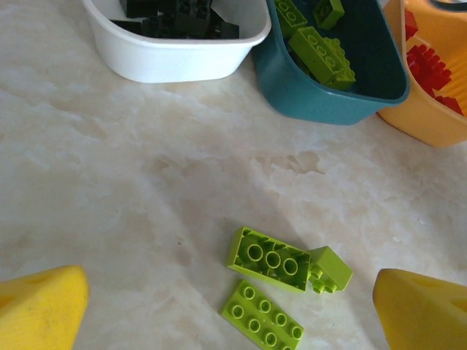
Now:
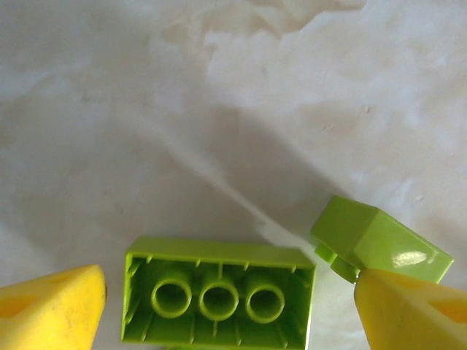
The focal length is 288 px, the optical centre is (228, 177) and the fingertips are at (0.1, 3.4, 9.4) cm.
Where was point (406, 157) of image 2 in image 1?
[339, 233]
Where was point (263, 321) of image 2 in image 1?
[288, 274]
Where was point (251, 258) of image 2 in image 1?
[288, 244]
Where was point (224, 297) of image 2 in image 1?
[274, 259]
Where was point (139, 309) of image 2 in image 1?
[240, 254]
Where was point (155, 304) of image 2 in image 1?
[248, 253]
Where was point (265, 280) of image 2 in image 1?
[291, 256]
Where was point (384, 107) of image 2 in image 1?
[332, 211]
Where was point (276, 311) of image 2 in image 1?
[294, 271]
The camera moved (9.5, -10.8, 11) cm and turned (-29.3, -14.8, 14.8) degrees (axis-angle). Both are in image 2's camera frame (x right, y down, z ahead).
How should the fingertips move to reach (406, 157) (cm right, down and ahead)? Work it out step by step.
In image 1: (339, 233)
Lens distortion: small
With the camera's turn undone = (339, 233) rotated by (29.3, 14.8, -14.8) degrees = (440, 29)
Disparity in y = 29 - 157 = -128 px
Pixels from centre = 29 - 177 = -148 px
Depth = (focal length * move down - pixels from centre * move ahead) / disparity = (288 * (-10.8) - (-148) * 11) / (-128) = (-3110.4 - (-1628)) / (-128) = -1482.4 / (-128) = 11.6 cm
Right of the camera = (x - centre x) * depth / focal length = (406 - 228) * 11.6 / 288 = 7.2 cm
Down from the camera = (y - centre y) * depth / focal length = (157 - 177) * 11.6 / 288 = -0.8 cm
Offset = (right, down, depth) - fingertips = (7.2, -0.8, 11.6) - (0.1, 3.4, 9.4) = (7.1, -4.2, 2.2) cm
Would closing now pinch that exact spot? no
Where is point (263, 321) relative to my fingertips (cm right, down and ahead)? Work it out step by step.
In image 1: (288, 274)
Lens distortion: small
With the camera's turn undone = (288, 274) rotated by (29.3, 14.8, -14.8) degrees = (376, 95)
Disparity in y = 95 - 321 = -226 px
Pixels from centre = 95 - 177 = -82 px
Depth = (focal length * move down - pixels from centre * move ahead) / disparity = (288 * (-10.8) - (-82) * 11) / (-226) = (-3110.4 - (-902)) / (-226) = -2208.4 / (-226) = 9.8 cm
Right of the camera = (x - centre x) * depth / focal length = (263 - 228) * 9.8 / 288 = 1.2 cm
Down from the camera = (y - centre y) * depth / focal length = (321 - 177) * 9.8 / 288 = 4.9 cm
Offset = (right, down, depth) - fingertips = (1.2, 4.9, 9.8) - (0.1, 3.4, 9.4) = (1.1, 1.5, 0.4) cm
Would closing now pinch that exact spot? maybe
